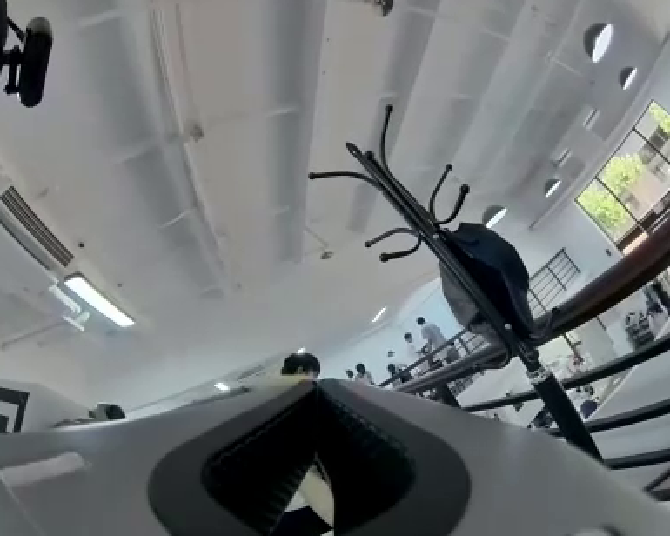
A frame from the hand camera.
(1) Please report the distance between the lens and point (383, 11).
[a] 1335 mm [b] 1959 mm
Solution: [a]
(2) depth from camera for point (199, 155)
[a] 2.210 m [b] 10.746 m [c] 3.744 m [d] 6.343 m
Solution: [a]
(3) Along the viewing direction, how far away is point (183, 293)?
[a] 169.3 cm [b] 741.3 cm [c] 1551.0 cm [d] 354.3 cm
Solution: [d]
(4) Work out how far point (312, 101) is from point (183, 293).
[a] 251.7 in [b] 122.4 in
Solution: [b]
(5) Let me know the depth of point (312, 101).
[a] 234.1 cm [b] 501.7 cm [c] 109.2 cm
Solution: [a]
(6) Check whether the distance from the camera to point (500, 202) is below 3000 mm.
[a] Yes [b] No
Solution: [b]
